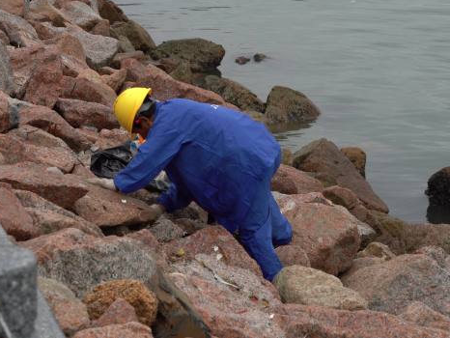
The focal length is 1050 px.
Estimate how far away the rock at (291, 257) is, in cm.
767.2
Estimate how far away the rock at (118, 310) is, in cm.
447.7
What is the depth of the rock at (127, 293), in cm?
468.4
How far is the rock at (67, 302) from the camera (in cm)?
443.0
